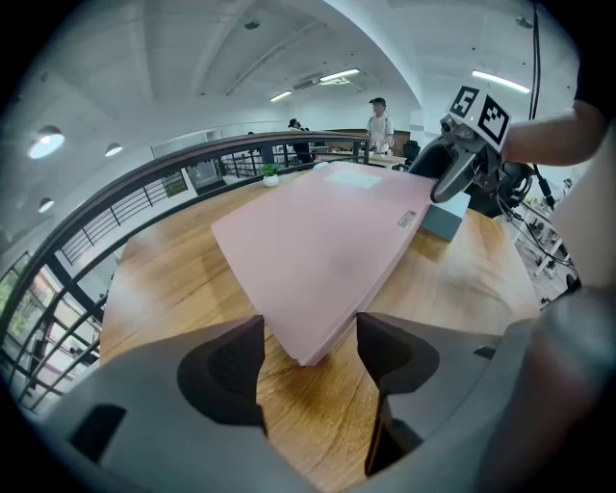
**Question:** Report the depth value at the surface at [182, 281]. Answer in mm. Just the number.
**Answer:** 193

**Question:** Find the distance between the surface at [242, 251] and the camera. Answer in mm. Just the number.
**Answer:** 129

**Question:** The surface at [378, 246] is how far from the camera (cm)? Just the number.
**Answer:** 11.8

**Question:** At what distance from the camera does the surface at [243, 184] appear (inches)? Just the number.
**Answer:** 28.4

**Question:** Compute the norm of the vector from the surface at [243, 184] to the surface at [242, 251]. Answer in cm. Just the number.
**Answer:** 74.3

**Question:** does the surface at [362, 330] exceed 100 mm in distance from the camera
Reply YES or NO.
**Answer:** NO

